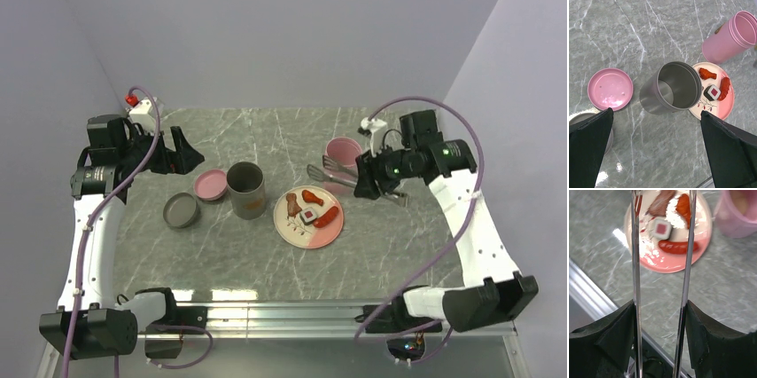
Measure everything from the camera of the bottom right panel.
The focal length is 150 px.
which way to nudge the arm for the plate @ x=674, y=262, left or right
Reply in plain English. Measured against the claw, the plate @ x=674, y=262 lies right.
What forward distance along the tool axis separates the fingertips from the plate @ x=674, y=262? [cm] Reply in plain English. The forward offset of the plate @ x=674, y=262 from the gripper's fingertips along the tool axis is 19.8 cm.
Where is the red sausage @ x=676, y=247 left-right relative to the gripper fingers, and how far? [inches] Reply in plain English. The left/right displacement of the red sausage @ x=676, y=247 relative to the tool tip is 1.1 in to the right.
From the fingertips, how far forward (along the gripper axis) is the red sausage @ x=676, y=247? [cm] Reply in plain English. The remaining forward travel before the fingers are even with the red sausage @ x=676, y=247 is 20.0 cm.
